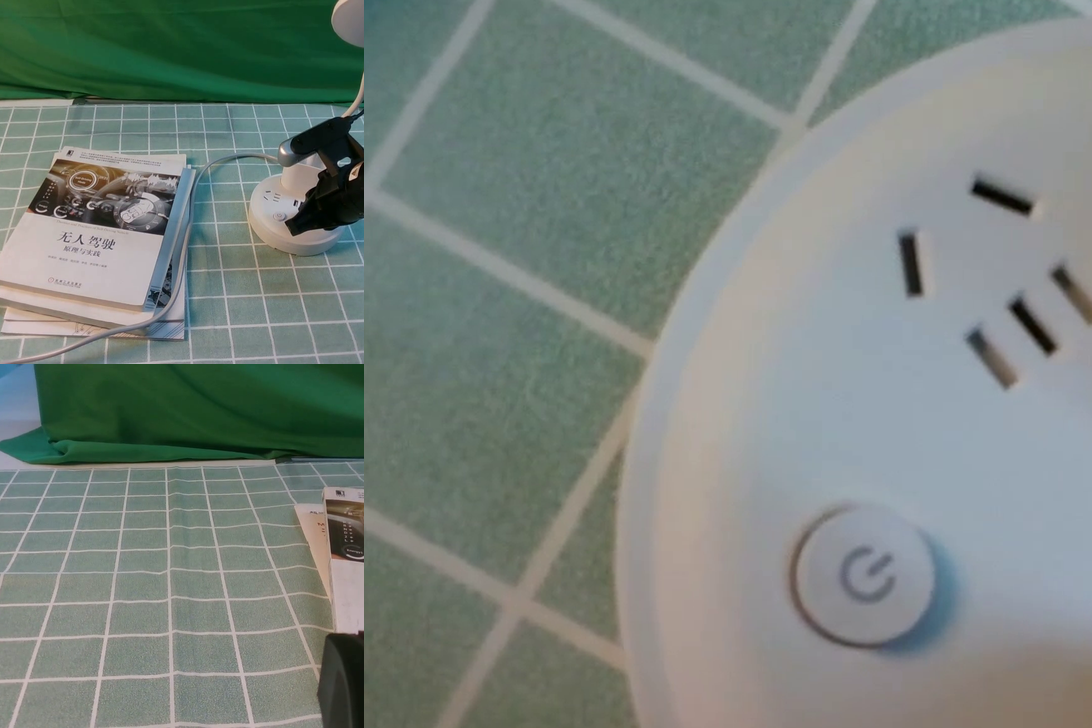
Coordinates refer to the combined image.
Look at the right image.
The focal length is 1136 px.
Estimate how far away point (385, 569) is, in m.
0.146
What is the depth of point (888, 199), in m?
0.123
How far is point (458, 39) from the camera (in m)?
0.155
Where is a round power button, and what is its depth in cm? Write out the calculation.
Location: (867, 576)
Opposite edges: (804, 537), (924, 617)
Size in pixels = sqrt((924 - 804)^2 + (617 - 537)^2) = 144 px
Real size ≈ 1.5 cm
Depth = focal length * real size / size in pixels = 1136 * 1.5 / 144 = 11.8 cm
